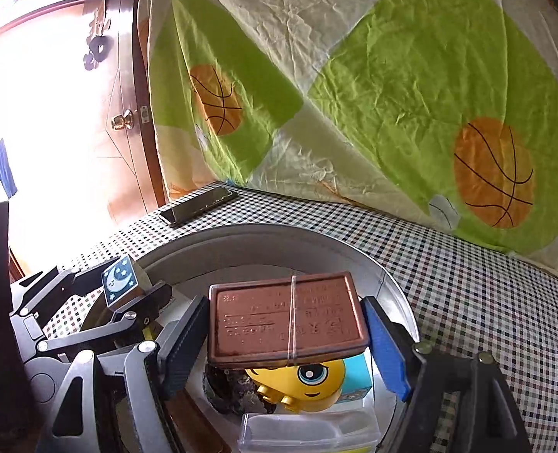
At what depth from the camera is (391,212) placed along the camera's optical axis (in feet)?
1.241

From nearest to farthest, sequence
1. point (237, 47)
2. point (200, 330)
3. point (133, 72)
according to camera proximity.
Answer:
point (200, 330)
point (237, 47)
point (133, 72)

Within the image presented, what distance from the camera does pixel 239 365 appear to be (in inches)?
3.49

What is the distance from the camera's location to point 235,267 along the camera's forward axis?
0.282 meters

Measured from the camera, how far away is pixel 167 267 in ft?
0.775

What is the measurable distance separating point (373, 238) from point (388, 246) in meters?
0.026

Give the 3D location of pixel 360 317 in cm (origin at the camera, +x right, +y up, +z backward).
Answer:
(3.7, -4.1, -9.8)

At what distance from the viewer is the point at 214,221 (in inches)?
15.96

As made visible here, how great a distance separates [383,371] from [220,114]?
0.486m

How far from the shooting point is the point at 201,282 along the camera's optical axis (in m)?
0.263

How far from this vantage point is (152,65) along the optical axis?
1.409 feet

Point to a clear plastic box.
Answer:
(308, 433)

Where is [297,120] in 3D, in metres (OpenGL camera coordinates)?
(0.031, 0.184, -0.382)

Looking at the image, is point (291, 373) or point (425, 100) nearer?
point (291, 373)

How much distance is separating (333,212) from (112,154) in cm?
87.7

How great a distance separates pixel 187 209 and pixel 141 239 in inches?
4.41

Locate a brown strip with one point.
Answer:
(194, 425)

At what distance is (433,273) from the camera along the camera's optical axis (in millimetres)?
262

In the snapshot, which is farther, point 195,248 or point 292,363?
point 195,248
